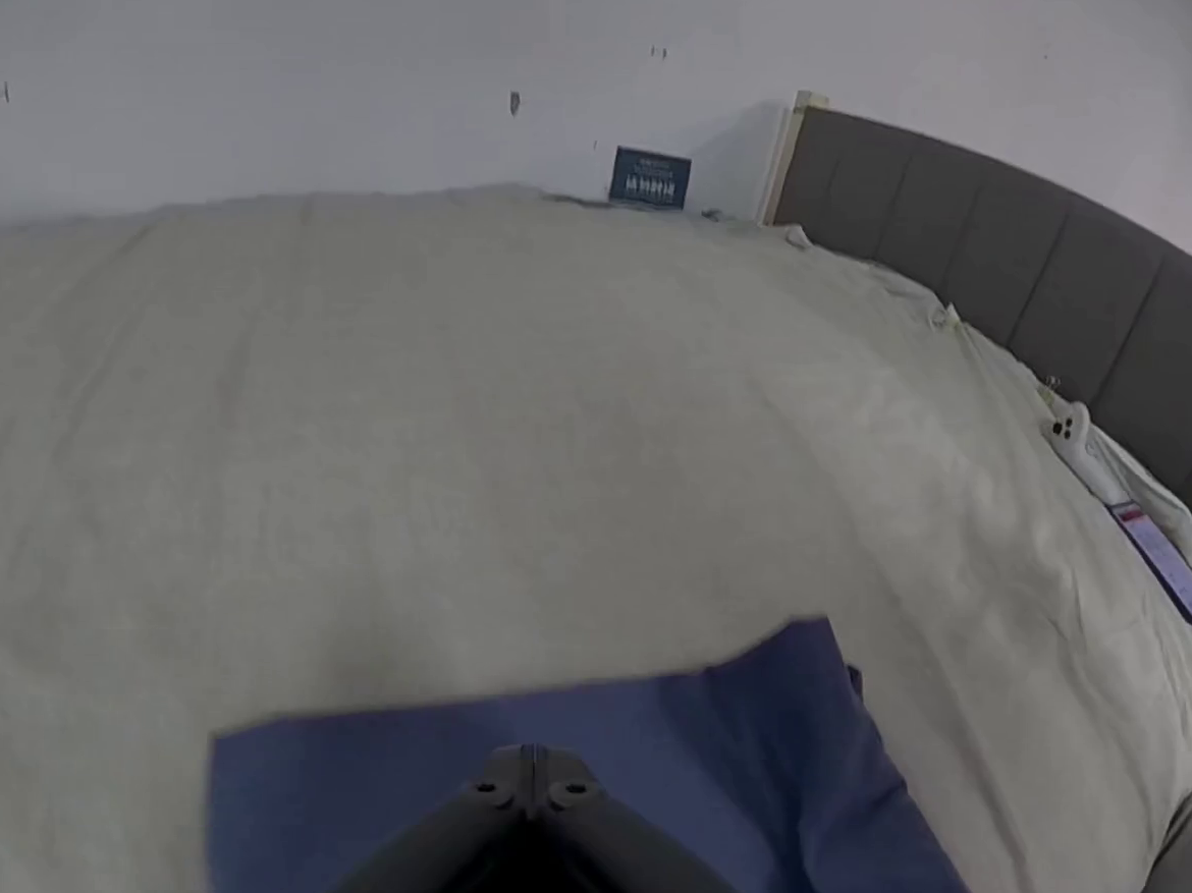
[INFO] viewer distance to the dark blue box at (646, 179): 1068 mm
